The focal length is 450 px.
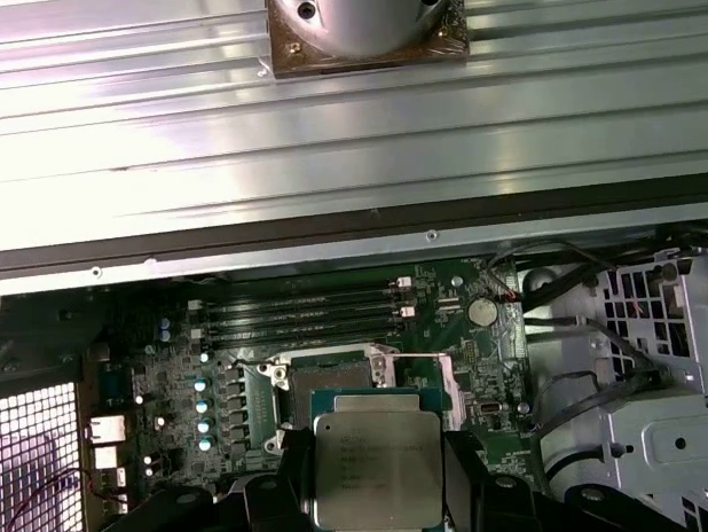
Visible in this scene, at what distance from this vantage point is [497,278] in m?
0.323

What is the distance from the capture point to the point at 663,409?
239 mm

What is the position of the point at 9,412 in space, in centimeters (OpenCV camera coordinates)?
(-18.3, 7.8, 23.5)

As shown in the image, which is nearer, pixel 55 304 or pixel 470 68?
pixel 55 304

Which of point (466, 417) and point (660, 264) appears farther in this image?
point (466, 417)

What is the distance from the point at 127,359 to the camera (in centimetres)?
32.7

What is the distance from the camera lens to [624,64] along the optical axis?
0.366m

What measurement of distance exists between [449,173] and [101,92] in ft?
0.977

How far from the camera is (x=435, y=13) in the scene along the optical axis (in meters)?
0.349

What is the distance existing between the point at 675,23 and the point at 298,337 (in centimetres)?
38.7

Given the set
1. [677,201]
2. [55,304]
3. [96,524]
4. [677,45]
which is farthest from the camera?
[677,45]

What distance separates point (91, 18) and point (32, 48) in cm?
5.5

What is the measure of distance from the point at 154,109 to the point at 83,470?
0.277 meters

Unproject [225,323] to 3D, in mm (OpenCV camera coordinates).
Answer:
(-93, 42, 327)

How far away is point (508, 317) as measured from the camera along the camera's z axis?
327mm

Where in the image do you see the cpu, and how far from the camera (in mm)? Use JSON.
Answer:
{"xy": [379, 467], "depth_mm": 147}

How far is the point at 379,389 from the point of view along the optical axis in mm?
162

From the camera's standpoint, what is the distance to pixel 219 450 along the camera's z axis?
0.319 metres
